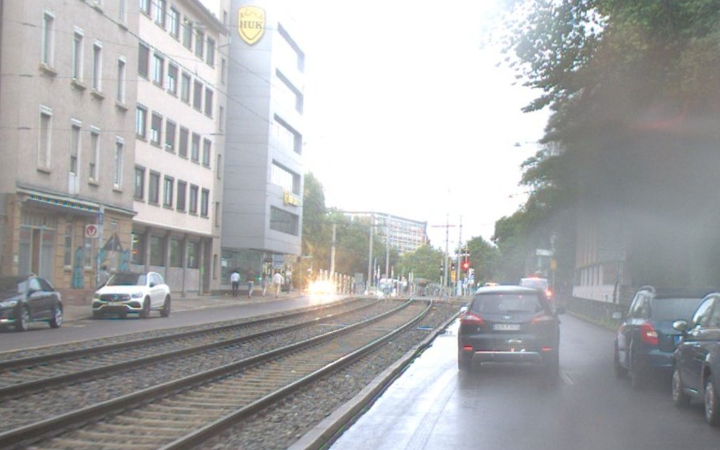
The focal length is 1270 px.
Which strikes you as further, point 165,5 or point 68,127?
point 165,5

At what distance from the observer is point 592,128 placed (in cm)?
3415

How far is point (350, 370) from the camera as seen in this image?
851 inches

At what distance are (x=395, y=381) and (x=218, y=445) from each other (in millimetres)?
7869

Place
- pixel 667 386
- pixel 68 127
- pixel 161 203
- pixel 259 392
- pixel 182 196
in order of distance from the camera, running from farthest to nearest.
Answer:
pixel 182 196 > pixel 161 203 > pixel 68 127 > pixel 667 386 > pixel 259 392

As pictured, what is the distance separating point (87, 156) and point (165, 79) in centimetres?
2010

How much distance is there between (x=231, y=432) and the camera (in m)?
12.7

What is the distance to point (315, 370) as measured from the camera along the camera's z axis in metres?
21.7

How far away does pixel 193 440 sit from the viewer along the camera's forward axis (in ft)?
37.4

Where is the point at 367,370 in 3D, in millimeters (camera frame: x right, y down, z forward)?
(130, 2340, 21537)

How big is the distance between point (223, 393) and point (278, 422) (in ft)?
12.1

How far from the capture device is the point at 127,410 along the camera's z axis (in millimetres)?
14802

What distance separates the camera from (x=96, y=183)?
5375cm

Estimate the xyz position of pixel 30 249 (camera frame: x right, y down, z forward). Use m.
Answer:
(-11.62, 0.88, 47.03)

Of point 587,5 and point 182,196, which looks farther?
point 182,196

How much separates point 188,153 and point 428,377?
58895 mm

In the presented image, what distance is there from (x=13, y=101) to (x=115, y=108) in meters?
11.0

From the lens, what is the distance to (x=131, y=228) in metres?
59.1

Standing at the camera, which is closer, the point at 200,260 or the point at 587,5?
the point at 587,5

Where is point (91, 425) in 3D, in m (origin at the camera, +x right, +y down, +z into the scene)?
(-2.71, 1.95, 13.31)

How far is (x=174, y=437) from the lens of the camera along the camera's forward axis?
41.6 feet

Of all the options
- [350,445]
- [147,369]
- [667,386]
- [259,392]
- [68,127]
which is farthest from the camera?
[68,127]

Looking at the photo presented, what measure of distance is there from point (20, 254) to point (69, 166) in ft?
18.8
